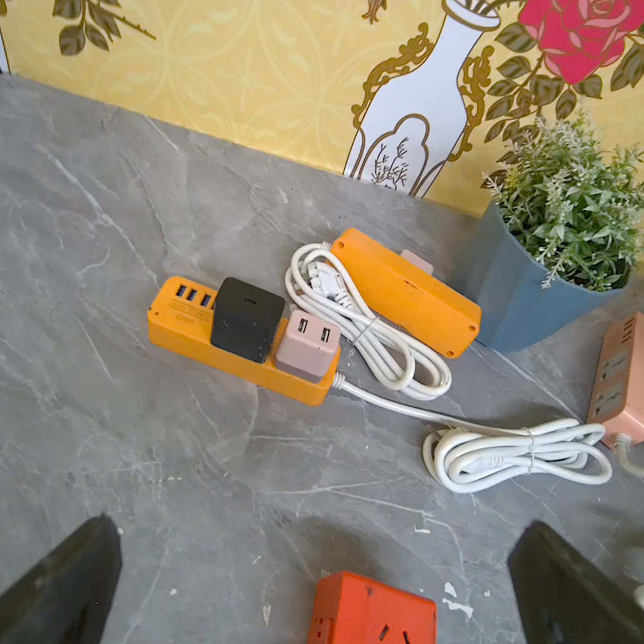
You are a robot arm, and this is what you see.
**Question:** If a robot told to pick up whichever of the rounded pink plug at x=306, y=348 or the orange strip is on the left grabbed the wrong one, which did it grab?
[A] the orange strip
[B] the rounded pink plug
**Answer:** B

**Question:** If the picture were reflected across its vertical centre line, is the orange strip then to the left or right of the rounded pink plug at x=306, y=348?
[A] right
[B] left
**Answer:** A

